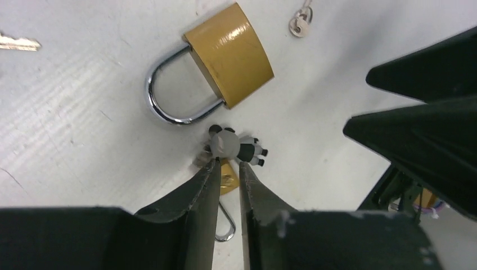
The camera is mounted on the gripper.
Tell me how much farther the gripper must advance to line up with the large brass padlock seen at 223,44. Report lengths in millimetres. Answer in a sentence.
=> It's 86 millimeters.
Would a 37 millimeters advance of the TCP along its approach vector fall short of the key seen at 23,44?
=> yes
can u tell if the key seen at 23,44 is left or right of gripper
Tell me briefly.
=> Should be left.
